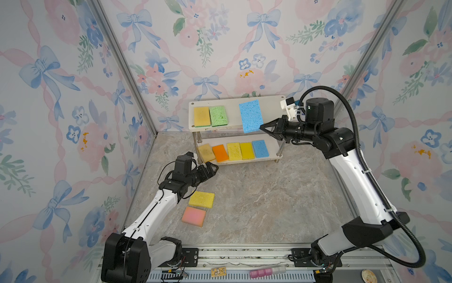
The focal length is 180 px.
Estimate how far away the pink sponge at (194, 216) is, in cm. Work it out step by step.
True span ≈ 11.2 cm
Opposite edges: (183, 213), (204, 219)
Apparent span = sqrt((204 - 183)^2 + (219 - 213)^2) = 22 px
Distance from the camera = focal length * true span / apparent span = 180 * 11.2 / 22 = 91.6 cm
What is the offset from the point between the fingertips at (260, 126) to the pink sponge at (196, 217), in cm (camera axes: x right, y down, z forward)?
-27.5, 40.9, 21.4
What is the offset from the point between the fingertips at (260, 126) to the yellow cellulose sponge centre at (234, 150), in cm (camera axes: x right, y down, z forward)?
-8.3, 8.7, 38.5
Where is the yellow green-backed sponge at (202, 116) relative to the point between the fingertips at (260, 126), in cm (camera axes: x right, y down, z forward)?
-23.6, -6.9, 15.2
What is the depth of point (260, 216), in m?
0.87
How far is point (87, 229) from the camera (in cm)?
67.0
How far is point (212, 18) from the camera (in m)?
0.77
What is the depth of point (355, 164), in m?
0.43
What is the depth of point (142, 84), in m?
0.99
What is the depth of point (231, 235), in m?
0.81
